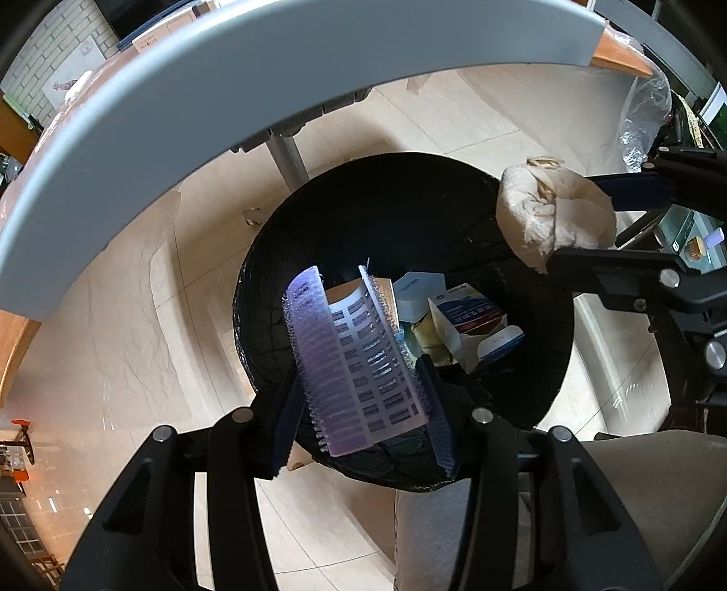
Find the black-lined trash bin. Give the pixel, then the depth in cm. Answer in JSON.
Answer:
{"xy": [317, 254], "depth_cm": 23.9}

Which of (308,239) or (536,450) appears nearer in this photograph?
(536,450)

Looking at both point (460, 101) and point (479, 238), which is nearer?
point (479, 238)

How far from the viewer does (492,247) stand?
230 mm

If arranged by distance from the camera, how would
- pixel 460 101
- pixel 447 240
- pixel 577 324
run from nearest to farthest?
pixel 447 240 < pixel 577 324 < pixel 460 101

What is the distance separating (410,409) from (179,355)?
3.525ft

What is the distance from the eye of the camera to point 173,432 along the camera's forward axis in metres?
0.062

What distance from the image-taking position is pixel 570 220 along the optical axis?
0.253ft

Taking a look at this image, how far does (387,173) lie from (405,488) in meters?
0.218

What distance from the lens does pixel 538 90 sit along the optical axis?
1101mm

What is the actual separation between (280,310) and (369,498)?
2.668ft

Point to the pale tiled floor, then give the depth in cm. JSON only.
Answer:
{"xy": [208, 318], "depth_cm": 91.0}

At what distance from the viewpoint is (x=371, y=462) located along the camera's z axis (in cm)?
15.4

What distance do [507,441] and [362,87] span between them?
0.107 meters

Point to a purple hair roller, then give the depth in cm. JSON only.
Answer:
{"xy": [355, 358], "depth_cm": 9.2}

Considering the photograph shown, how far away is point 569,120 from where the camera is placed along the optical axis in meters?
1.014

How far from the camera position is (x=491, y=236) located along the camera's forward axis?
22.3 centimetres

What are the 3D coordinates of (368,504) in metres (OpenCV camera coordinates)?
(0.026, 0.663, 0.718)

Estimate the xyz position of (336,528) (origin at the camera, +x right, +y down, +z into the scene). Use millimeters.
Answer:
(-79, 772, 699)

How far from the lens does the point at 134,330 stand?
1.195ft
